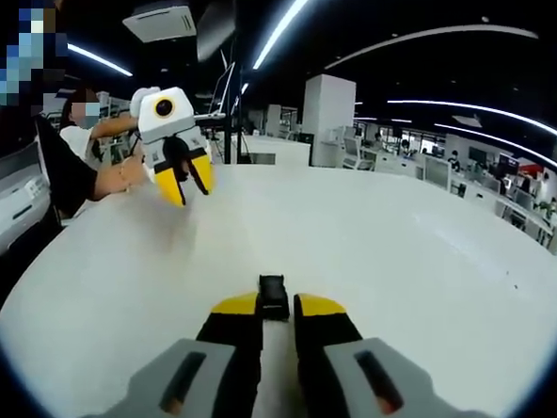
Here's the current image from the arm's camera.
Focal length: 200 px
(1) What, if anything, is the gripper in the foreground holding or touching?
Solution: A small black object
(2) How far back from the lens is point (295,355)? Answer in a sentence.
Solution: Point (295,355) has a depth from the camera of 99 millimeters.
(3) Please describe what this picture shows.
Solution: The picture shows a wide-angle view of an open-plan office with a large white table, a gripper at a small black object in the foreground, and a second white gripper with yellow-and-black fingers near a person on the left.
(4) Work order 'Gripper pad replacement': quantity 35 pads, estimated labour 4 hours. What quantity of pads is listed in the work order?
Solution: The work order lists a quantity of 35 pads.
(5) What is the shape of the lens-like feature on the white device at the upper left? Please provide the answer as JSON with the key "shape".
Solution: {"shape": "round"}
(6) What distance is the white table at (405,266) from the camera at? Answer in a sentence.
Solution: Judging by eye, the white table at (405,266) is 187 millimeters from the camera.
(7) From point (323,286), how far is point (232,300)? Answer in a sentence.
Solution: The direct distance between point (323,286) and point (232,300) works out to 92 millimeters.
